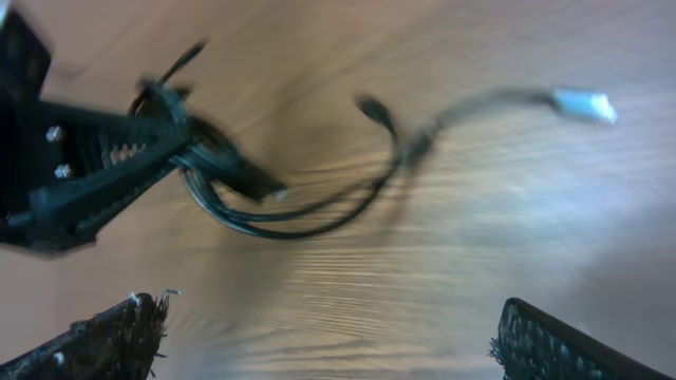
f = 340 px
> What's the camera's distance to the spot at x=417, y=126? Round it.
29 centimeters.
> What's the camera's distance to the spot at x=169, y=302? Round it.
51 centimeters.
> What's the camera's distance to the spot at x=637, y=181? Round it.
20 centimeters.
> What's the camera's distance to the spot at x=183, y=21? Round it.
57 centimeters.
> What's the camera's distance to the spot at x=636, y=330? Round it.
19 centimeters.
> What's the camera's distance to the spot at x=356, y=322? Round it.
31 centimeters.
